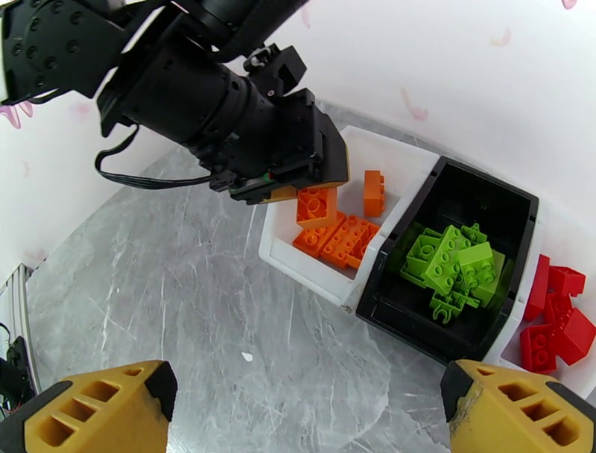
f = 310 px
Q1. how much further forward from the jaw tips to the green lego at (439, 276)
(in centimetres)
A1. About 14.8 cm.

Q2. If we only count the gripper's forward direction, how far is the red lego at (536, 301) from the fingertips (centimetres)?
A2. About 11.0 cm.

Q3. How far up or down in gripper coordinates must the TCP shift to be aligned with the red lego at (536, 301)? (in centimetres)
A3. Down 7.8 cm.

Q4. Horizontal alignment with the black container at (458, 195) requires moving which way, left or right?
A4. Right.

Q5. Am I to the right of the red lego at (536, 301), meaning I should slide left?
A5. No.

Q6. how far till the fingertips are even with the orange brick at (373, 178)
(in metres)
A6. About 0.291 m.

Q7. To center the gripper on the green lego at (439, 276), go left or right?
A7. Right.

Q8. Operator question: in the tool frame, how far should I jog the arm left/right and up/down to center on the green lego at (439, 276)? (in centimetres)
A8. Right 11.6 cm, then down 6.7 cm.

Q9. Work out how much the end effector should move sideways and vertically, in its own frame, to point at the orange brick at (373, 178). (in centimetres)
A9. Right 7.9 cm, then down 2.7 cm.

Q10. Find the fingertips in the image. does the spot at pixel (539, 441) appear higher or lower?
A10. Lower.

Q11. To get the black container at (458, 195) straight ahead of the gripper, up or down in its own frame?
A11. Down.

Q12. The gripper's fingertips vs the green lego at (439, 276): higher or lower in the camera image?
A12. Lower.

